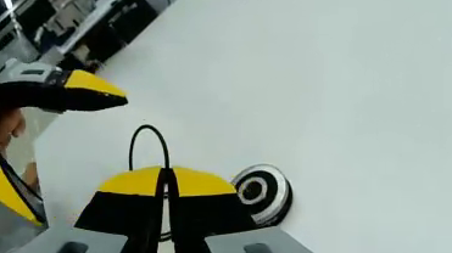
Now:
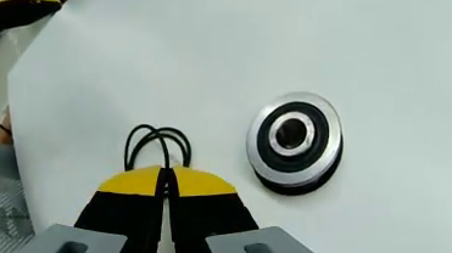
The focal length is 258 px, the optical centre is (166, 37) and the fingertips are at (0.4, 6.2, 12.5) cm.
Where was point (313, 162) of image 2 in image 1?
[266, 208]
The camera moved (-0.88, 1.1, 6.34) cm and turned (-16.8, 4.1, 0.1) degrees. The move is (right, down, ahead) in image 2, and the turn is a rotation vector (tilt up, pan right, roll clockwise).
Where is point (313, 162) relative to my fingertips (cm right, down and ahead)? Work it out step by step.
Match in image 1: (266, 208)
Lens distortion: large, but it has little effect on this depth
Without the rotation = (266, 208) rotated by (16.8, -4.1, -0.1) degrees = (234, 112)
Disparity in x = 234 − 313 = -79 px
Pixels from centre = 234 − 166 = 68 px
Depth = (focal length × move right − pixels from centre × move ahead) / disparity = (258 × (-0.88) − 68 × 6.34) / (-79) = (-227.04 − 431.12) / (-79) = -658.16 / (-79) = 8.3 cm
Right of the camera ≈ 5.9 cm
Down from the camera ≈ 5.1 cm
Offset = (right, down, depth) − fingertips = (5.9, 5.1, 8.3) − (0.4, 6.2, 12.5) = (5.5, -1.1, -4.2) cm
Would the fingertips close on that exact spot? no
